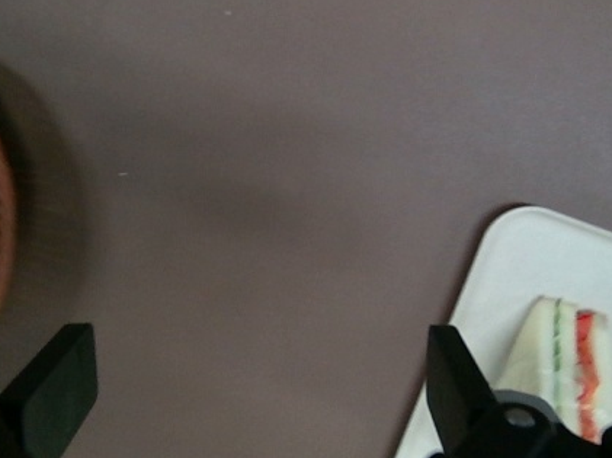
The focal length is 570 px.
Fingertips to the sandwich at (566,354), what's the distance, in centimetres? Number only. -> 31.0
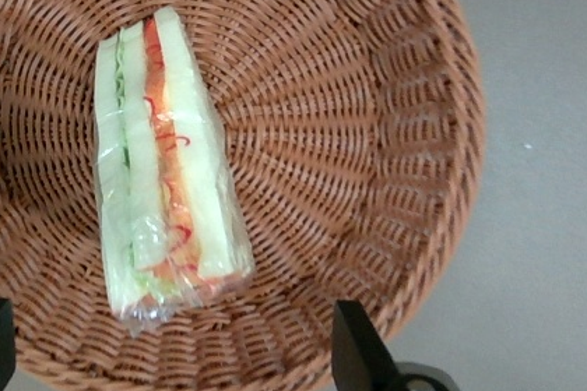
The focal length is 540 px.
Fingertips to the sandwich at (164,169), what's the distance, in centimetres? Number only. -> 7.0
